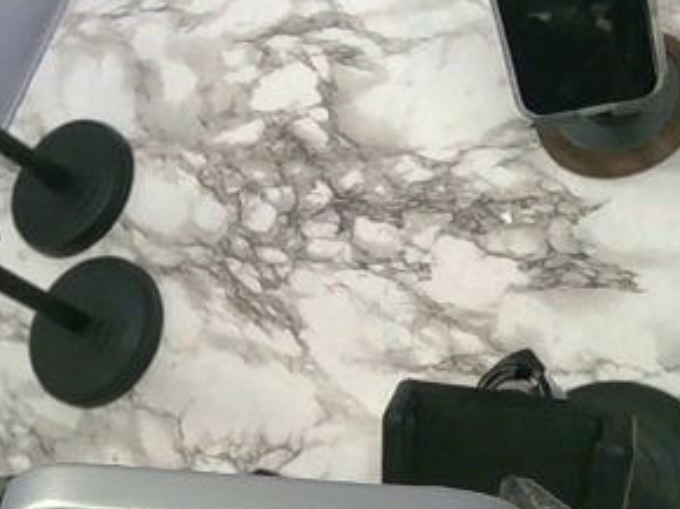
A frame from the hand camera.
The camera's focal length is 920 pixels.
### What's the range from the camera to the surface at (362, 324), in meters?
Around 0.570 m.

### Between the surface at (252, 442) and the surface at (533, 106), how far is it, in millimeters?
They're about 260 mm apart.

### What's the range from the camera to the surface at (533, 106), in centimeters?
The depth is 50.0 cm.

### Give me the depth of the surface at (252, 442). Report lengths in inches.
Approximately 22.5 in.

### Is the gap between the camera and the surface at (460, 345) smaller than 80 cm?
Yes

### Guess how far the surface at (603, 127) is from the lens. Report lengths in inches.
It's roughly 21.2 in from the lens.

